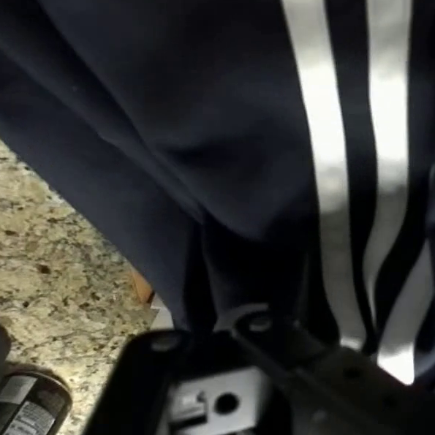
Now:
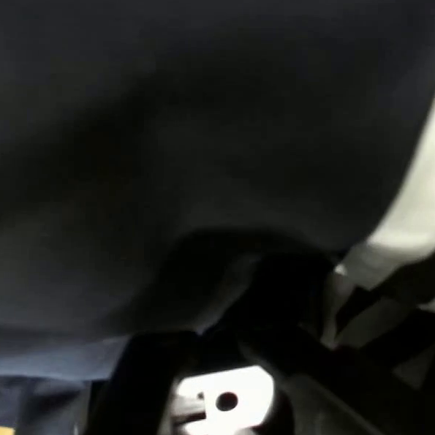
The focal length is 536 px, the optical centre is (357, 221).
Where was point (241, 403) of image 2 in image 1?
moved
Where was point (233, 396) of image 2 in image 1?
moved
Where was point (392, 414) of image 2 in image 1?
on the gripper
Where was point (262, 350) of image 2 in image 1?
on the gripper
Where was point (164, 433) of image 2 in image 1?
on the gripper
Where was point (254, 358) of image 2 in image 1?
on the gripper
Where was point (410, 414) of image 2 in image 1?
on the gripper
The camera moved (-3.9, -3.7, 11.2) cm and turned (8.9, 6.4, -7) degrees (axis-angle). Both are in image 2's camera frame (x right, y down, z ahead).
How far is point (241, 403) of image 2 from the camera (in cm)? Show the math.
Same point in image 1: it moved, so can't triangulate
Depth ~ 11.5 cm
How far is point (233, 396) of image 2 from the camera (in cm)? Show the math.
Same point in image 1: it moved, so can't triangulate
Depth ~ 11.4 cm
